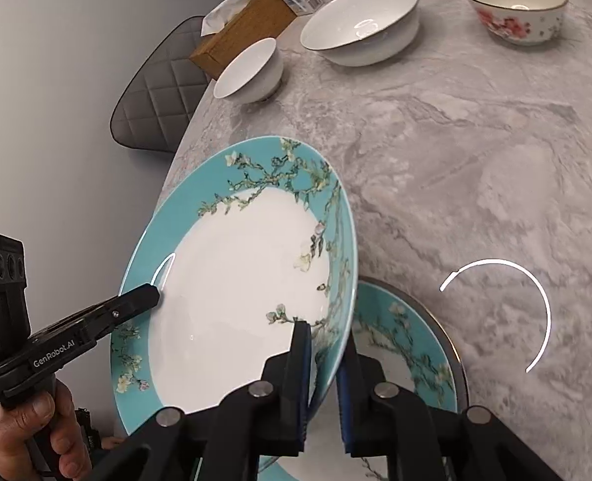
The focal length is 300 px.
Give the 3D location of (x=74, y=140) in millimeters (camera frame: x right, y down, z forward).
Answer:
(-686, -314, 715)

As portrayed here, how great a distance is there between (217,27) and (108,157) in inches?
23.02

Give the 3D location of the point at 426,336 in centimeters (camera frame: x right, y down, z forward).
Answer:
(7.4, 5.5, 15.6)

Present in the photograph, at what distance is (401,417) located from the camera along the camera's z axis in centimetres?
6.1

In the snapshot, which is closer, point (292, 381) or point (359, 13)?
point (292, 381)

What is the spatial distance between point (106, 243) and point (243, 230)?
0.838 m

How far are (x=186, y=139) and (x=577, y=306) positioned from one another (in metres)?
0.598

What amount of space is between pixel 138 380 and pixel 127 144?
32.03 inches

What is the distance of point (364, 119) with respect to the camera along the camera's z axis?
272 millimetres

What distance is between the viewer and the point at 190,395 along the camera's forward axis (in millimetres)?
163

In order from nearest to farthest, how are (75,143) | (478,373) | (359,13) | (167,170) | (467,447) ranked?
(467,447) → (478,373) → (359,13) → (75,143) → (167,170)

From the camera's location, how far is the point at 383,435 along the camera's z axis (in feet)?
0.201

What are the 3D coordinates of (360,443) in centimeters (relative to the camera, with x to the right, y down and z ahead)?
(1.5, 4.9, 6.0)

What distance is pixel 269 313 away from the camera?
160 millimetres

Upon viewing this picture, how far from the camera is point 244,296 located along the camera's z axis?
0.576ft

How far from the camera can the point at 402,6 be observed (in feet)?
0.949

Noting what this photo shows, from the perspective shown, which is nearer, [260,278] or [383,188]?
[260,278]

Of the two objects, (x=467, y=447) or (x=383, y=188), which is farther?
(x=383, y=188)

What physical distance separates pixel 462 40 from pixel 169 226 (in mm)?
339

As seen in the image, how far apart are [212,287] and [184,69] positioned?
0.874m

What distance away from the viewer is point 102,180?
31.55 inches

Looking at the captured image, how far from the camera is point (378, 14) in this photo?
1.074 feet

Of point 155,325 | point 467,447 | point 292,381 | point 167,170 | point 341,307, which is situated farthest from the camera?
point 167,170
